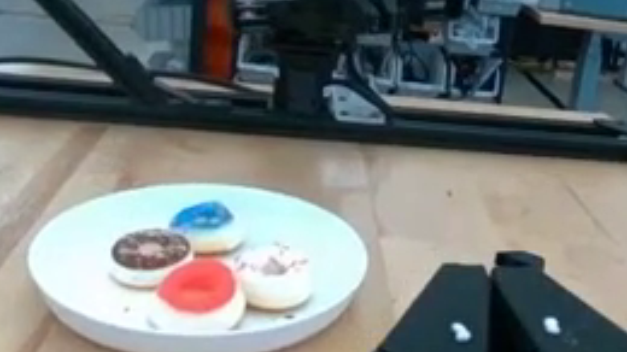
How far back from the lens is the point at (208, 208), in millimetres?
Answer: Looks like 529 millimetres.
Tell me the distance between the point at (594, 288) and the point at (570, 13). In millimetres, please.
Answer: I'd say 1891 millimetres.
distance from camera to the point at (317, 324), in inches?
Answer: 17.3 inches or so.
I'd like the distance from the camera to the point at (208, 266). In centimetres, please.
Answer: 45.3 centimetres.
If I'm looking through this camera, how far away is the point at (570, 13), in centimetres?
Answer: Roughly 223.1 centimetres.
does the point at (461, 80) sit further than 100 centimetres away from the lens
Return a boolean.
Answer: True
